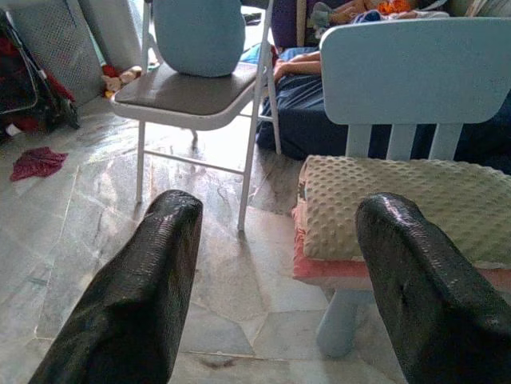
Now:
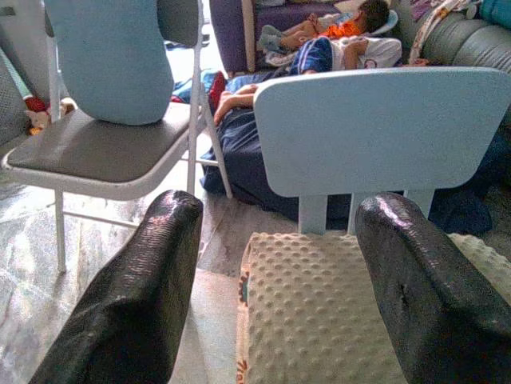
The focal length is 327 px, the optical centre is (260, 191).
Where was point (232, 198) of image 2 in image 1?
[281, 154]
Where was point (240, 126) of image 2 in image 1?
[293, 89]
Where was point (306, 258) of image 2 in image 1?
[351, 169]
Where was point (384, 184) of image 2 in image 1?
[419, 116]
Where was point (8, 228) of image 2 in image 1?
[94, 168]
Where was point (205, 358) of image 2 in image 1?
[256, 272]
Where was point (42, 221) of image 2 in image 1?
[120, 164]
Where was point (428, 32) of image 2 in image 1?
[479, 6]
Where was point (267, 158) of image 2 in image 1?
[328, 90]
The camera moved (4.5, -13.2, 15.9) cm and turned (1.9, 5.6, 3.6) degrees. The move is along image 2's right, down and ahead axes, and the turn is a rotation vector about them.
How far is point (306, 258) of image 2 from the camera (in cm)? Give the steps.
Match in image 1: (351, 169)
Lens distortion: small
With the camera's turn undone = (351, 169) rotated by (-1.9, -5.6, -3.6) degrees = (316, 176)
Shift in y = 176 - 258 = -82 px
Pixels from centre = 176 - 191 = -15 px
Depth = (focal length * move down - pixels from centre * move ahead) / shift = (327 * (-13.2) - (-15) * 15.9) / (-82) = (-4316.4 - (-238.5)) / (-82) = -4077.9 / (-82) = 49.7 cm
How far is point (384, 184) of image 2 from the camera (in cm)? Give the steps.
Match in image 1: (419, 116)
Lens distortion: small
With the camera's turn undone = (419, 116) rotated by (-1.9, -5.6, -3.6) degrees = (376, 122)
Shift in y = 122 - 184 = -62 px
Pixels from centre = 122 - 191 = -69 px
Depth = (focal length * move down - pixels from centre * move ahead) / shift = (327 * (-13.2) - (-69) * 15.9) / (-62) = (-4316.4 - (-1097.1)) / (-62) = -3219.3 / (-62) = 51.9 cm
